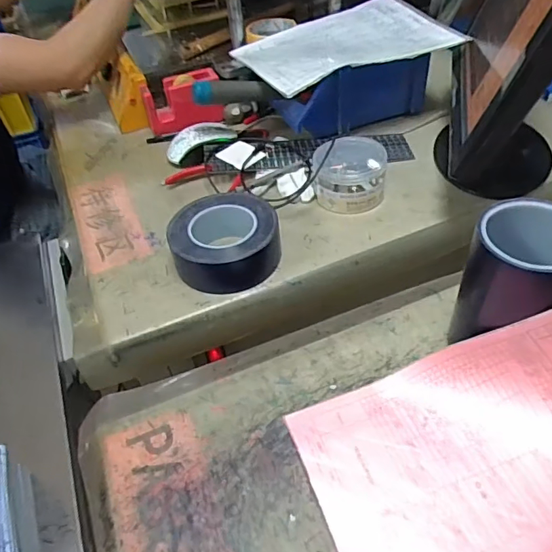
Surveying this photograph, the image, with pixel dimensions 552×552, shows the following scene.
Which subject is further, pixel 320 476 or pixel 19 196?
pixel 19 196

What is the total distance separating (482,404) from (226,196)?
0.388 m

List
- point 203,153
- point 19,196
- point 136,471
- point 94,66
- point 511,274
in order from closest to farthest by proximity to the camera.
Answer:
point 511,274, point 136,471, point 203,153, point 94,66, point 19,196

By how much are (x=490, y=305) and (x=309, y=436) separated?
196 mm

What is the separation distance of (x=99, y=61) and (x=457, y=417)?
2.704ft

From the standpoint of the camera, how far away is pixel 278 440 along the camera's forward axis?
0.453 meters

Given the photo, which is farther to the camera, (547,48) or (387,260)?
(387,260)

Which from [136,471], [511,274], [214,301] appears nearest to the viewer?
[511,274]

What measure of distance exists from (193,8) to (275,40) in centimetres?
31.2

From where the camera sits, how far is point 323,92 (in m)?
0.739

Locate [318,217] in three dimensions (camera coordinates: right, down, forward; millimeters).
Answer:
(57, -78, 666)

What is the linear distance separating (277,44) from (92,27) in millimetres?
322

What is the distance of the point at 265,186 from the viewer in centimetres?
71.5

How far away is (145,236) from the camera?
66.8 centimetres

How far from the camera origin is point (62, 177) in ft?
2.675

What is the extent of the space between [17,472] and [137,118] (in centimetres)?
58.3

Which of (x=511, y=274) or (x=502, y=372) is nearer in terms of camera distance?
(x=511, y=274)

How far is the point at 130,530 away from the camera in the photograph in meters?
0.406

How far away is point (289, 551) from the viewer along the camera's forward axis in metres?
0.386

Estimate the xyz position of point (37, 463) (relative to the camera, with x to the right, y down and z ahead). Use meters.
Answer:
(-0.276, 0.218, 0.573)

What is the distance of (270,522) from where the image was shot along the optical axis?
15.83 inches

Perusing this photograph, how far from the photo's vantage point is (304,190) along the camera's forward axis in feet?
2.284

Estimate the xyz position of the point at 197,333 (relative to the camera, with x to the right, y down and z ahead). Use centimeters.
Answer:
(-9.0, 6.6, 56.5)
